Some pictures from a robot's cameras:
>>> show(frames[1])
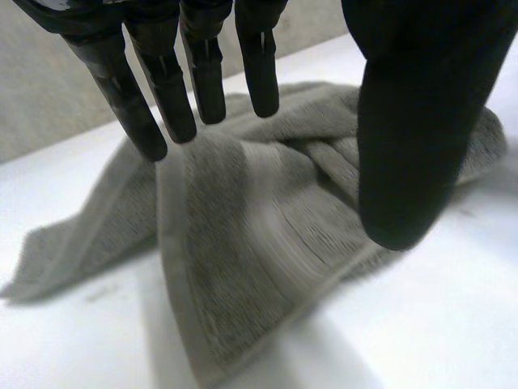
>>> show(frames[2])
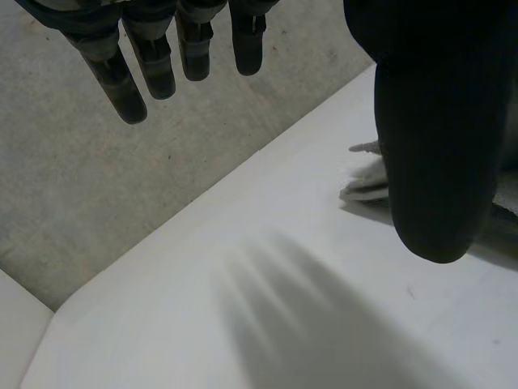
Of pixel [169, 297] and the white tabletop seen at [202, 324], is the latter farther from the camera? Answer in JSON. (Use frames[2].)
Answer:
{"result": false}
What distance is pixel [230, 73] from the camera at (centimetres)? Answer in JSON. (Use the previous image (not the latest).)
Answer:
{"result_cm": 79.3}
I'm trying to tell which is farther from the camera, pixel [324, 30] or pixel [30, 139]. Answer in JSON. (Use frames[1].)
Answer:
{"result": "pixel [324, 30]"}
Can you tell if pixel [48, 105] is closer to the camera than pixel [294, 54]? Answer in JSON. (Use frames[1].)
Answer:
{"result": true}
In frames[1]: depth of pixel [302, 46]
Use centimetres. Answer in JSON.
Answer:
{"result_cm": 83.9}
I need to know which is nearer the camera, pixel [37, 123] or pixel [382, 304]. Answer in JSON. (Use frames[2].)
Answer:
{"result": "pixel [382, 304]"}
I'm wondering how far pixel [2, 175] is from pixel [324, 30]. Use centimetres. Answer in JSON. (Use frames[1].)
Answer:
{"result_cm": 82.0}
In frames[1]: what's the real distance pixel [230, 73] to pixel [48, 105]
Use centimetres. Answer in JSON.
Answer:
{"result_cm": 41.0}
